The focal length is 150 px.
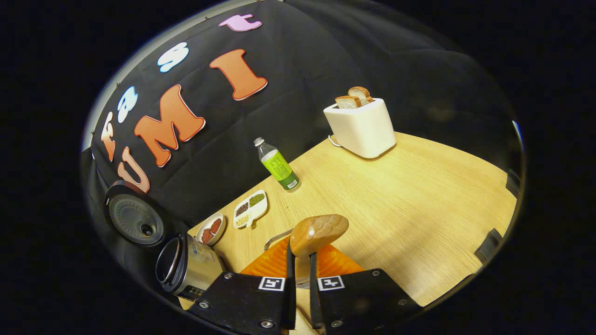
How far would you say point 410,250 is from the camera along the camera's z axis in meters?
0.155

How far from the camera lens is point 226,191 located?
2.321 ft

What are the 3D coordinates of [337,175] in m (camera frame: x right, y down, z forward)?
(0.119, 0.013, 0.436)

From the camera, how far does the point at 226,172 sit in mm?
668

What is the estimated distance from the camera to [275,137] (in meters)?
0.667

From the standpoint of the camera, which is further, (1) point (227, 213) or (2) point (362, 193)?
(1) point (227, 213)

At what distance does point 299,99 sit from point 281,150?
28.9 cm

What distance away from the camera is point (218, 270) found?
0.244 metres

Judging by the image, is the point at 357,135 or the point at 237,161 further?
the point at 237,161

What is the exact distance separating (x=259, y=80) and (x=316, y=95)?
0.282 m

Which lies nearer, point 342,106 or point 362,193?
point 362,193

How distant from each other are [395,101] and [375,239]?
2.470 ft

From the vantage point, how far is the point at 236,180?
70.1cm

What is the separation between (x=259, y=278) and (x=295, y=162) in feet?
2.011

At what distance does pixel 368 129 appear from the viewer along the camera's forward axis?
329 millimetres

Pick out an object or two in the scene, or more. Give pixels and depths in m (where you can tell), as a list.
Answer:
- white toaster [360, 125]: 0.329 m
- green-labelled bottle [278, 165]: 0.434 m
- table [418, 195]: 0.227 m
- open rice cooker [189, 268]
- wooden spoon [320, 232]: 0.093 m

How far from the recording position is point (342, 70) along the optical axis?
0.584 metres

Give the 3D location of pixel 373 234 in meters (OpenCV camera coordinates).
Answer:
(0.139, 0.133, 0.226)
